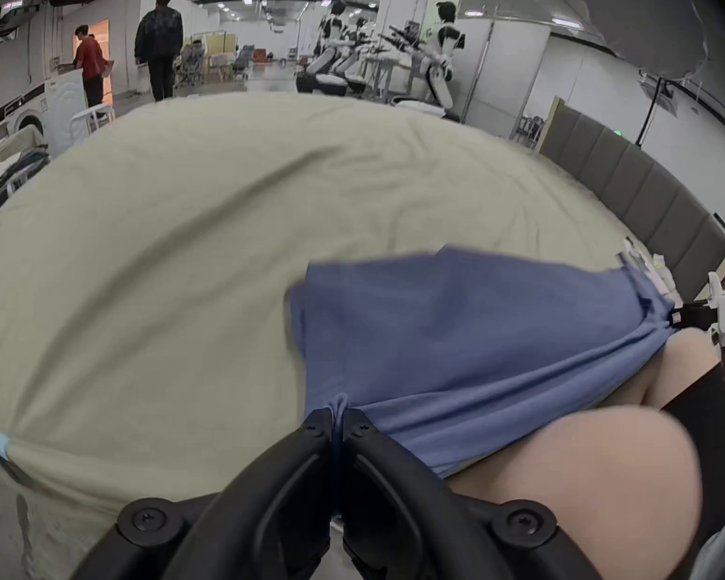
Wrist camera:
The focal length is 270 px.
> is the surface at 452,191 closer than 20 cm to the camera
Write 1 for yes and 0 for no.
0
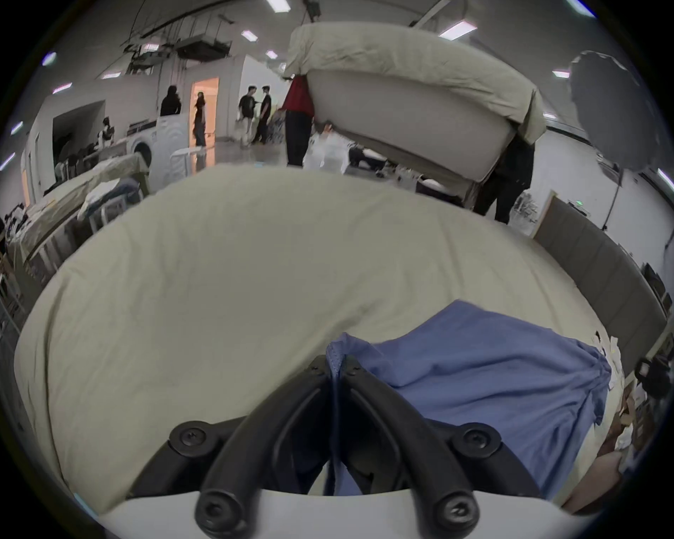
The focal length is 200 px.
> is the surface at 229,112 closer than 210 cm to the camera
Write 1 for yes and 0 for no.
0
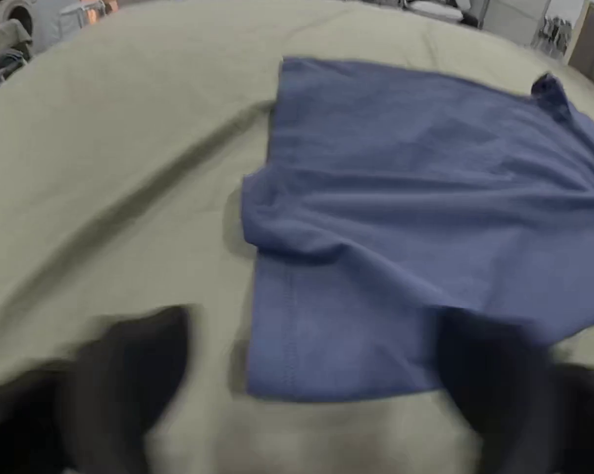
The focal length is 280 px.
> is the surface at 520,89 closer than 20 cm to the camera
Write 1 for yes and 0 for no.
0
